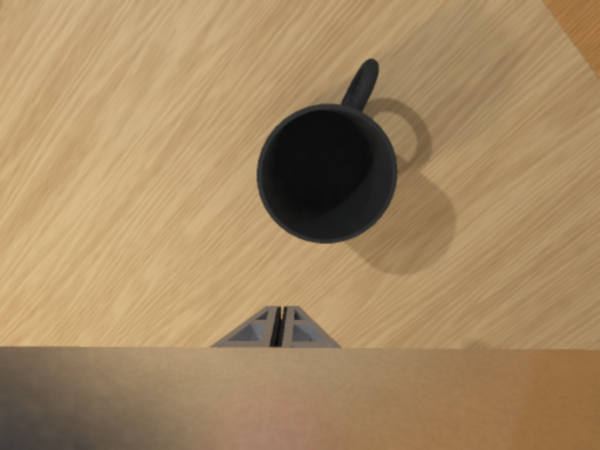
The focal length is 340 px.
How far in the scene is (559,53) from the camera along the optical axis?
286mm

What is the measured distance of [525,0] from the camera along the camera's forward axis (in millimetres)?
274

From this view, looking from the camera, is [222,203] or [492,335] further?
[492,335]

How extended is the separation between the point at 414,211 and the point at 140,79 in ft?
0.913

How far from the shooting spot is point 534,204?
12.89 inches

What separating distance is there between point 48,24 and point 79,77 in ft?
0.148

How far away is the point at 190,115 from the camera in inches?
12.04

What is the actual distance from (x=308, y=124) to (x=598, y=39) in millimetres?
950

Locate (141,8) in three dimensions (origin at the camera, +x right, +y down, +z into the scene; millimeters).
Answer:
(-131, -178, 280)

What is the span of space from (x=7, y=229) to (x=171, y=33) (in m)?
0.257

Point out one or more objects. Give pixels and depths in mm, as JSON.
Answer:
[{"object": "mug", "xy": [329, 168], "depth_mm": 315}]

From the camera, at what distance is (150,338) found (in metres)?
0.383

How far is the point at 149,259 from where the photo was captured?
0.352 metres

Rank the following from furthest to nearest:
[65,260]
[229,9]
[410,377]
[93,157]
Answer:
[65,260] > [93,157] > [229,9] > [410,377]

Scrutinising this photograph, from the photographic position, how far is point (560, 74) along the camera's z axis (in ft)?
0.954

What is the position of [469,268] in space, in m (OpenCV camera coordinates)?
(0.175, 0.045, 0.350)

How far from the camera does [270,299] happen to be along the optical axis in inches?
14.35

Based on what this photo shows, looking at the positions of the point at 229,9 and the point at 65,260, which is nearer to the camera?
the point at 229,9
